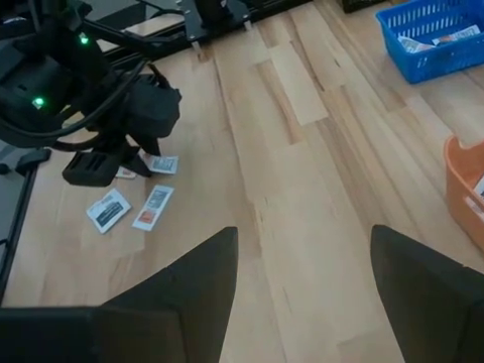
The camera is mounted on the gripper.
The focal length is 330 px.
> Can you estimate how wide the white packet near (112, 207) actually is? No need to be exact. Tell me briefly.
50 mm or so.
